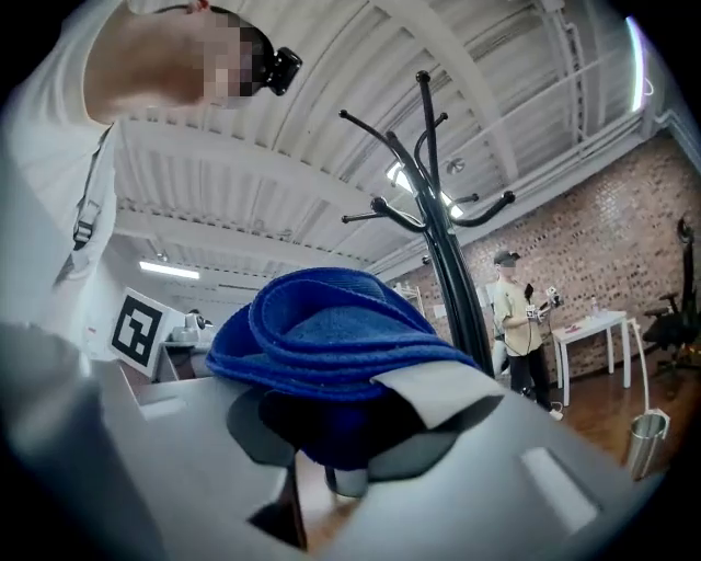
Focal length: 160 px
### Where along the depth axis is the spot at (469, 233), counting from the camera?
211.6 centimetres

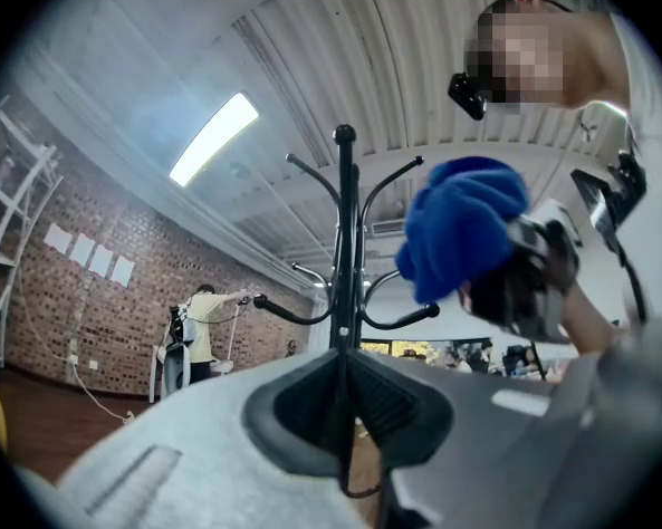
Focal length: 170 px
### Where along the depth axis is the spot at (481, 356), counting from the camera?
274.5 centimetres

